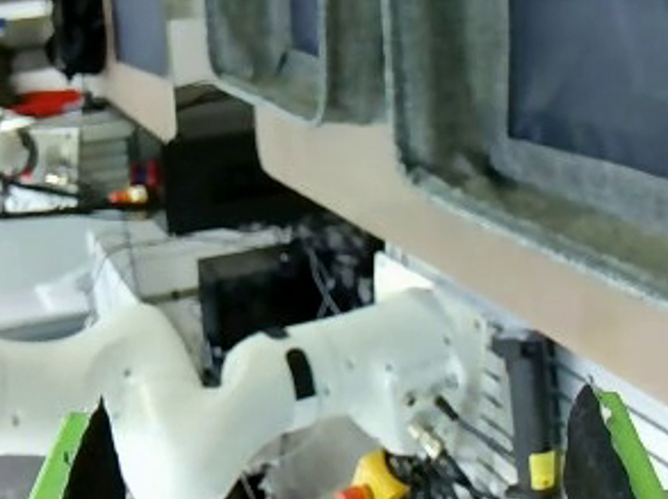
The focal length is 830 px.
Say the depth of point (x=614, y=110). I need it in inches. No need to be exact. 18 inches
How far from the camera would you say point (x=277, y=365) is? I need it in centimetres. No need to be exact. 87 centimetres
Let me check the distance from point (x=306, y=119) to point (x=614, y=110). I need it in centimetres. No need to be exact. 27 centimetres
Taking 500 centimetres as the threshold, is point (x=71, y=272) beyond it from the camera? No
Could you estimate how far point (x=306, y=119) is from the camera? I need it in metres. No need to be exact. 0.66 metres
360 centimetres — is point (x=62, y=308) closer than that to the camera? Yes
